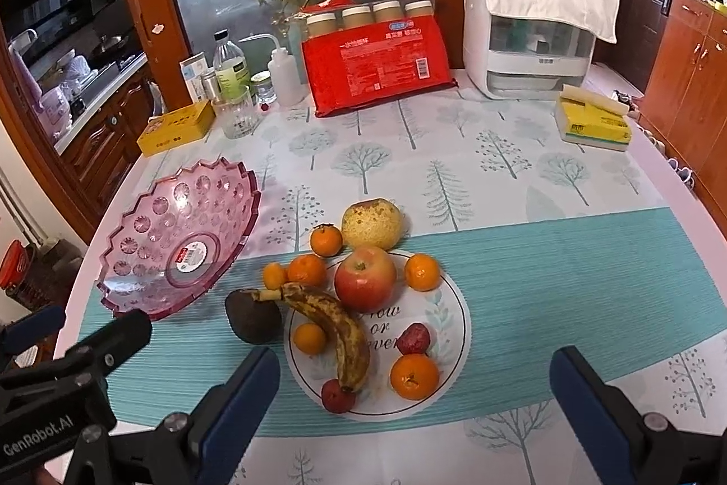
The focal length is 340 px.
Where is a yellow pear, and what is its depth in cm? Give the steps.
Location: (372, 225)
Opposite edges: (341, 225), (406, 223)
Span in the image = √((406 - 341)² + (225 - 223)²) = 65 px
Physical span ≈ 7.7 cm
Depth = focal length × physical span / span in the image = 340 × 7.7 / 65 = 40.3 cm
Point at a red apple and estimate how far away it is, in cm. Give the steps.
Location: (366, 277)
Opposite edges: (343, 303), (390, 256)
Span in the image = √((390 - 343)² + (303 - 256)²) = 66 px
Physical span ≈ 6.8 cm
Depth = focal length × physical span / span in the image = 340 × 6.8 / 66 = 35.0 cm
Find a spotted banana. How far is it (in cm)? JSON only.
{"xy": [333, 329], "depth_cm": 33.1}
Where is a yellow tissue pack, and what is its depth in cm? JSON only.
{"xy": [593, 120], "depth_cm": 52.1}
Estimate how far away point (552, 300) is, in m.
0.376
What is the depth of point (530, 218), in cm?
45.2
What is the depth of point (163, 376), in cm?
31.7
